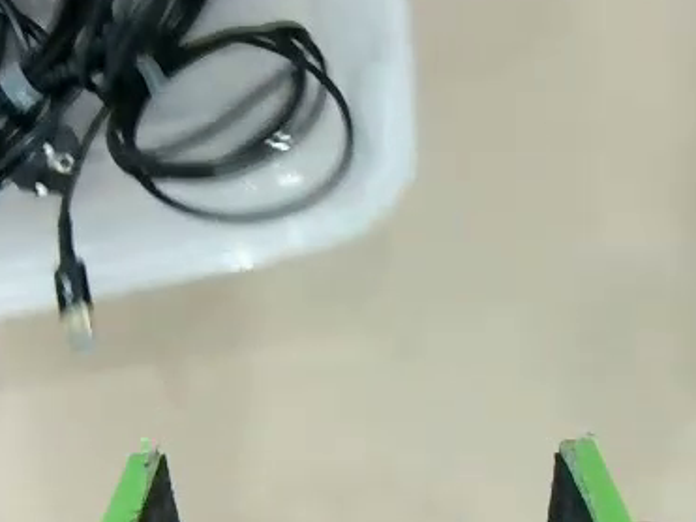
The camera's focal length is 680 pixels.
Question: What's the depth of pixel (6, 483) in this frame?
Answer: 411 mm

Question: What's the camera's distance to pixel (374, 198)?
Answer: 267 mm

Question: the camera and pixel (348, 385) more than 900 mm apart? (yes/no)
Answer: no

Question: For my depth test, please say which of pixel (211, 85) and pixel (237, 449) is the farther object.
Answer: pixel (237, 449)

